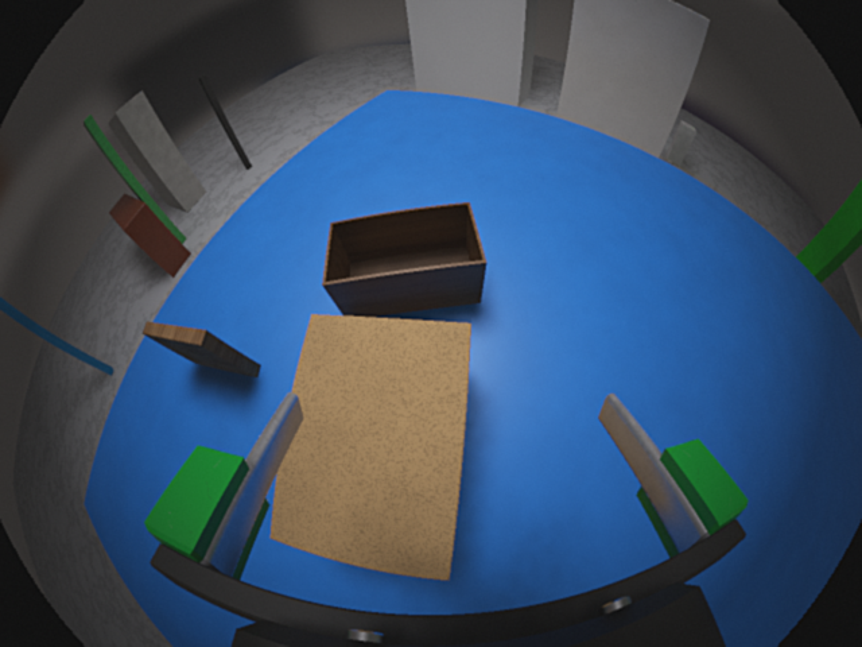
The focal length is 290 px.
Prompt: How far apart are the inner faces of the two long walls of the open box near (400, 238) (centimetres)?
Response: 7.1 cm

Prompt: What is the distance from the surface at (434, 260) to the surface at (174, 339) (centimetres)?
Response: 27.8 cm

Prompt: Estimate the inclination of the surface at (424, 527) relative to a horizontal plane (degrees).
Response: 0 deg

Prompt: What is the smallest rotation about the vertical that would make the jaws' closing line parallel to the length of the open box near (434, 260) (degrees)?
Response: 7 deg

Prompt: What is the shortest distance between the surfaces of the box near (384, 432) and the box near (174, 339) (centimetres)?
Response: 10.2 cm

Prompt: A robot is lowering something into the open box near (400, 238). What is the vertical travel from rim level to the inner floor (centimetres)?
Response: 6.4 cm

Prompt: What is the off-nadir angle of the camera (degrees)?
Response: 26 deg

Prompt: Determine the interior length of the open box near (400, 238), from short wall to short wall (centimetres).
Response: 13.3 cm

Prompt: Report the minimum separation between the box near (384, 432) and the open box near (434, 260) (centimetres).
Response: 4.0 cm

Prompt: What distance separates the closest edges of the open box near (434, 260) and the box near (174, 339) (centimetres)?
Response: 10.8 cm

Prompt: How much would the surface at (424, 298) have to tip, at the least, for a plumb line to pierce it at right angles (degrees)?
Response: 90 deg

